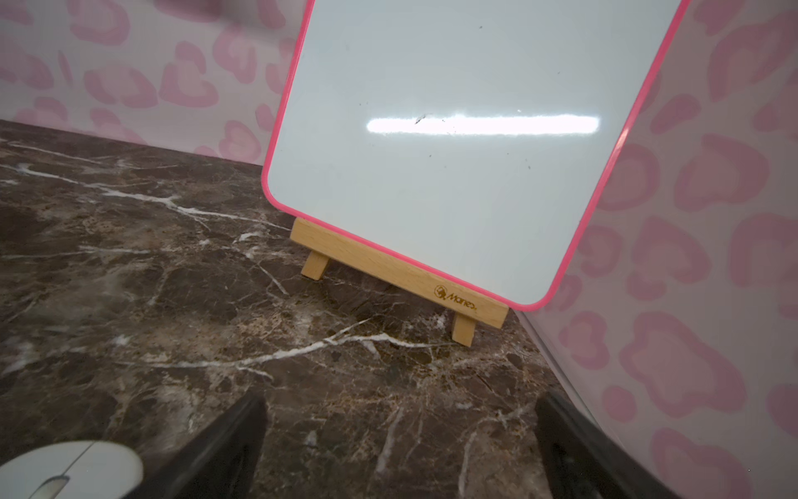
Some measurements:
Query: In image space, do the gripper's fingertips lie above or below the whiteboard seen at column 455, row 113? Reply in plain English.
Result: In the picture, the gripper's fingertips are below the whiteboard seen at column 455, row 113.
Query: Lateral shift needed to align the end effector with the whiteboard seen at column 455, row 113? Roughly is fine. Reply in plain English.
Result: Close to 5 cm right.
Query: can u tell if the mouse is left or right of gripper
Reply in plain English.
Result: Left, as far as I can tell.
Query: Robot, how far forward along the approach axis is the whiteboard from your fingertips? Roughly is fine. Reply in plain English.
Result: It's 19 cm.
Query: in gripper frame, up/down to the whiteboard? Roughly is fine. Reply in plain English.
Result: A correction of 8 cm up.
